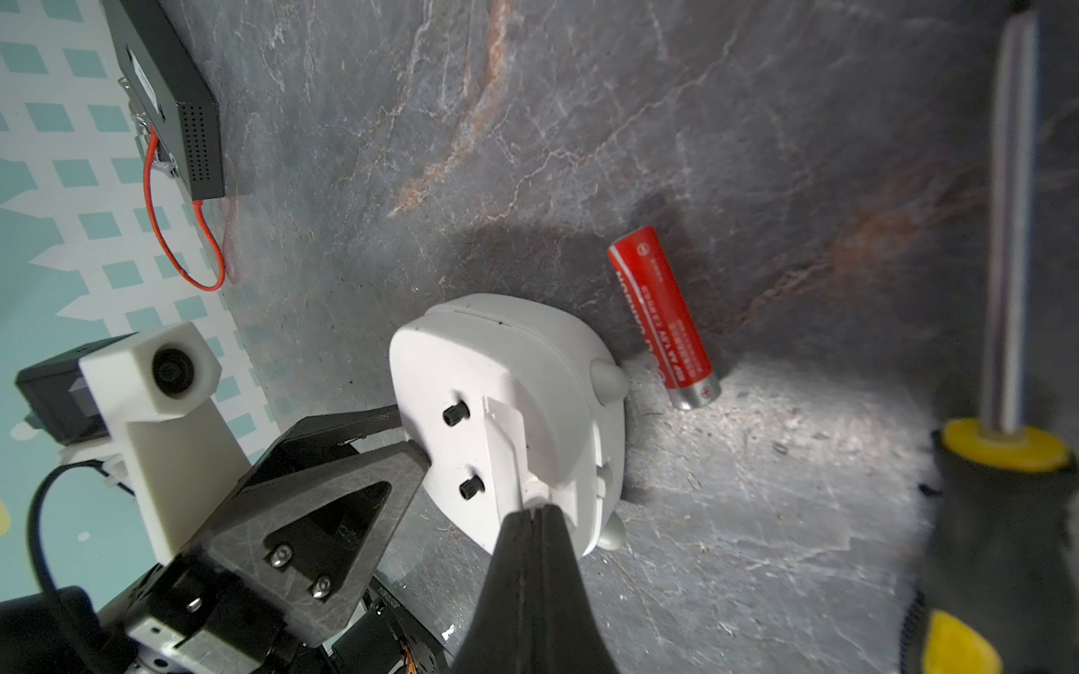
Input: I need the width of the red battery.
Output: It measures about 1.3 cm.
Input: What's the biggest dimension of the red battery?
Output: 4.7 cm.
